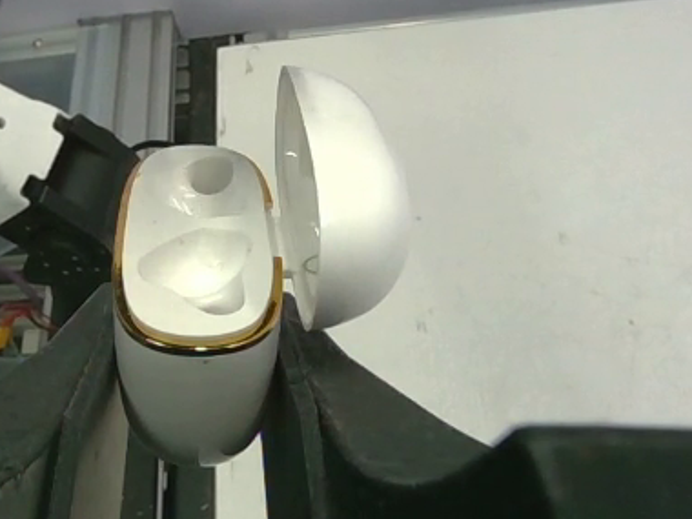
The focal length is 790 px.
<question>Tell me the distance from the viewpoint to the spot at (366,230). Round it. Answer in a sentence.</question>
<answer>By my estimate, the spot at (366,230) is 10 centimetres from the camera.</answer>
<question>Tell me the distance from the viewpoint to the spot at (472,499). Round it. Answer in a sentence.</question>
<answer>By my estimate, the spot at (472,499) is 4 centimetres from the camera.</answer>
<question>Tell me the distance from the viewpoint to the spot at (366,328). Round it. Answer in a sentence.</question>
<answer>By my estimate, the spot at (366,328) is 55 centimetres from the camera.</answer>
<question>Tell me the distance from the viewpoint to the spot at (301,177). Round it. Answer in a sentence.</question>
<answer>By my estimate, the spot at (301,177) is 10 centimetres from the camera.</answer>
